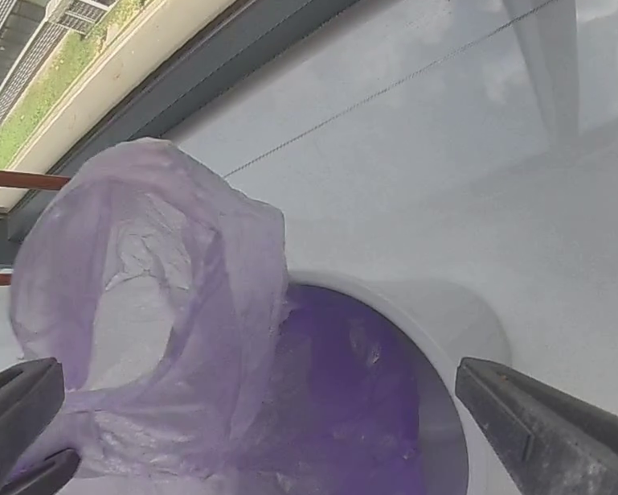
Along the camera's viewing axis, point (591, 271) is 14.5 inches out.
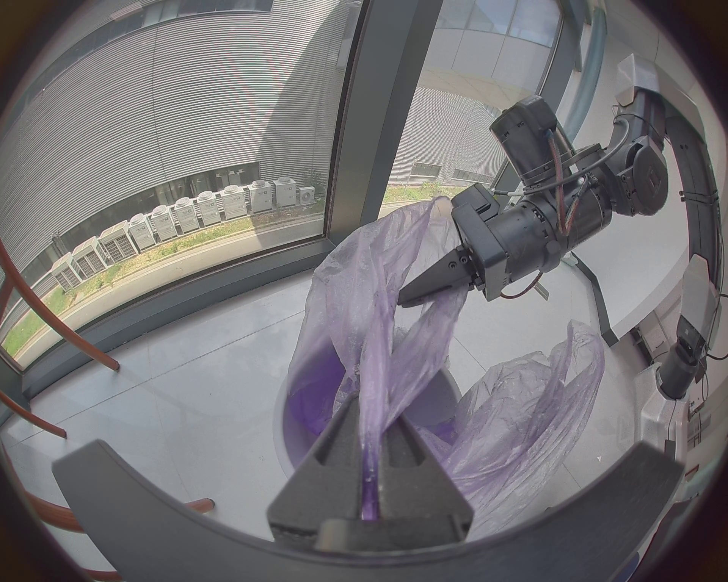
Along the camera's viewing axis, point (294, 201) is 20.5 inches out.
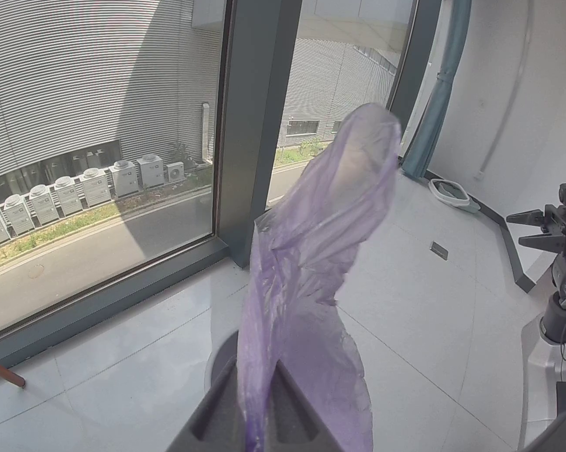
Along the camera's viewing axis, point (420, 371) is 23.2 inches out.
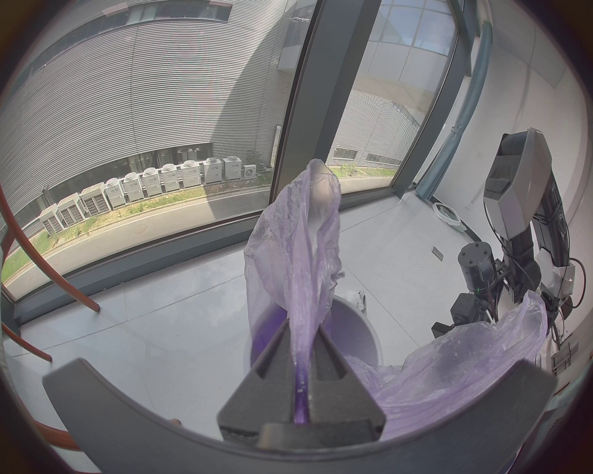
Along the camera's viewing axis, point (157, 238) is 18.2 inches out.
